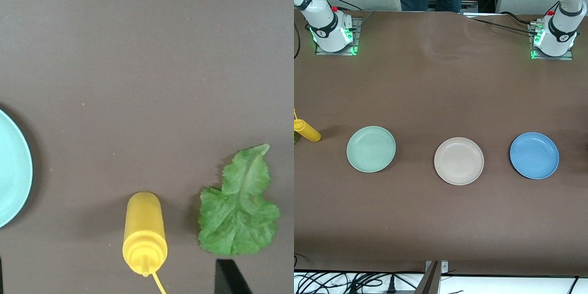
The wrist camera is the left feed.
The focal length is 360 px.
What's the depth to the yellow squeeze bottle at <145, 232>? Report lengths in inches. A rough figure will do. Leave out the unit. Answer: 15
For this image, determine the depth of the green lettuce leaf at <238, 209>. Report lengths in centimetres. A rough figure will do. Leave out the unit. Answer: 51
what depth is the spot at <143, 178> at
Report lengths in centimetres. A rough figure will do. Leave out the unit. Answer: 51
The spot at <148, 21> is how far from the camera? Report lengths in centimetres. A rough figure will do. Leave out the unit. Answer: 47
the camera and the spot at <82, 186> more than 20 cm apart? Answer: yes
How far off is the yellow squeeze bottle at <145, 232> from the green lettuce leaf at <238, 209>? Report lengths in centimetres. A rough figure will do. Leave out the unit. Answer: 18
